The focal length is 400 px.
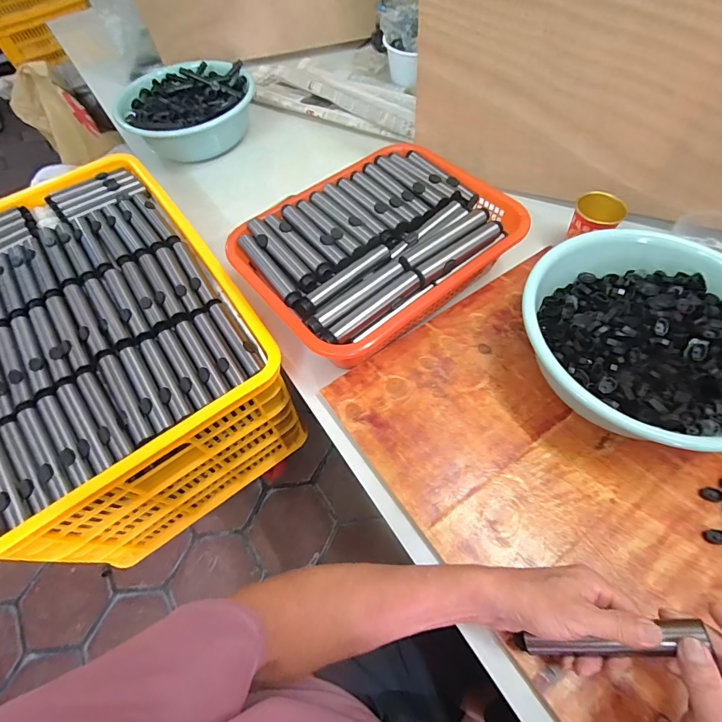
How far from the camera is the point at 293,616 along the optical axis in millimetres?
352

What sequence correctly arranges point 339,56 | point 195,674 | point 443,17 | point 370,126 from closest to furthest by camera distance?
1. point 195,674
2. point 443,17
3. point 370,126
4. point 339,56

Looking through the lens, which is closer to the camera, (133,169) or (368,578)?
(368,578)

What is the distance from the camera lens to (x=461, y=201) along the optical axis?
616mm

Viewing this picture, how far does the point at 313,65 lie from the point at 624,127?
2.582 feet

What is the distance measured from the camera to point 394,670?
488 mm

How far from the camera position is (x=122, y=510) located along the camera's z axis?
558 mm

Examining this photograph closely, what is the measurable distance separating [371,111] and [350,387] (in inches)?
26.11

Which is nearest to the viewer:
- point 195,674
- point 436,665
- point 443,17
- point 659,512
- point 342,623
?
point 195,674

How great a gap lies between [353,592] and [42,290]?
61.8 centimetres

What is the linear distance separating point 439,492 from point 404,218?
38.2 cm

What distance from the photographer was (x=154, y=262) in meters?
0.633

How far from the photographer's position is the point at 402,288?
1.726ft

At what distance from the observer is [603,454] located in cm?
48.3

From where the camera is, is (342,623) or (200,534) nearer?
(342,623)

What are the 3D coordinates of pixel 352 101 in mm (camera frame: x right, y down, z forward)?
(-18, -580, 895)

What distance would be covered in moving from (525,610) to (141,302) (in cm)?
59.9

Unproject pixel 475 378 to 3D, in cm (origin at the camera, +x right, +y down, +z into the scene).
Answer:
(15.4, 2.4, 54.0)

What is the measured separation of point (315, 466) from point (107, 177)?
0.845 meters

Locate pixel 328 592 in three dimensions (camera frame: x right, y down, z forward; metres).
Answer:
(-0.029, 0.212, 0.365)

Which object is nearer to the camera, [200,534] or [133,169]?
[133,169]

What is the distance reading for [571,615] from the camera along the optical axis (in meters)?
0.331

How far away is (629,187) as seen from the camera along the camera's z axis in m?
0.652
